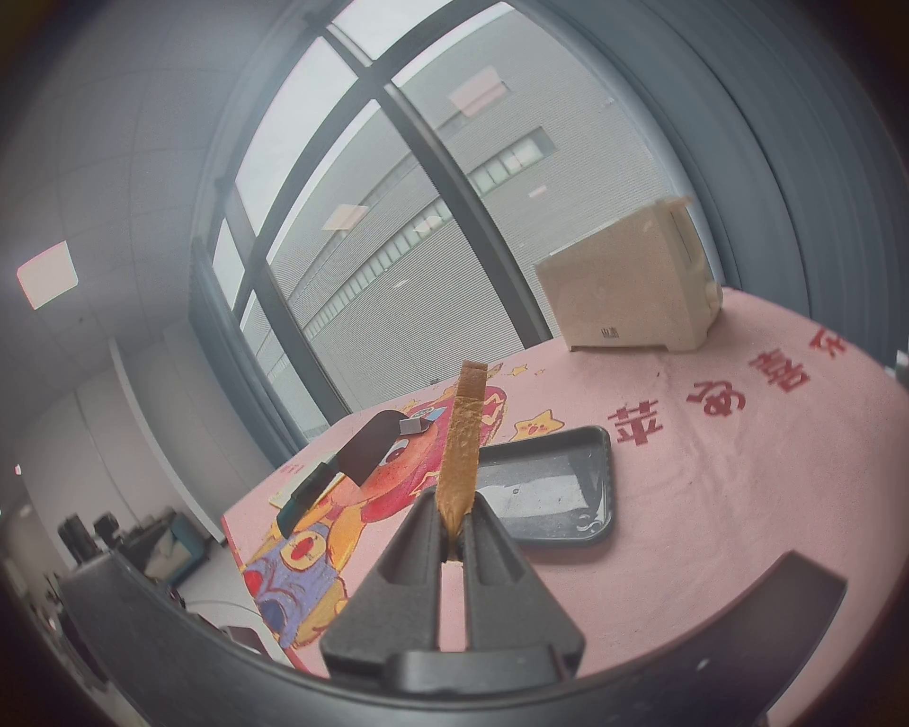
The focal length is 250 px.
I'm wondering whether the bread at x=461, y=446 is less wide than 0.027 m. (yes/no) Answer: Yes.
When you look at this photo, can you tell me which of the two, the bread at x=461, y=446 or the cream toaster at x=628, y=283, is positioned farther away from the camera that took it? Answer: My answer is the cream toaster.
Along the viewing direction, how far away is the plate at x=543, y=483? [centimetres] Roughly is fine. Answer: Estimated at 18 cm.
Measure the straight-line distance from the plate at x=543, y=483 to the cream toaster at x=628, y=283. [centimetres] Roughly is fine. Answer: Roughly 23 cm.
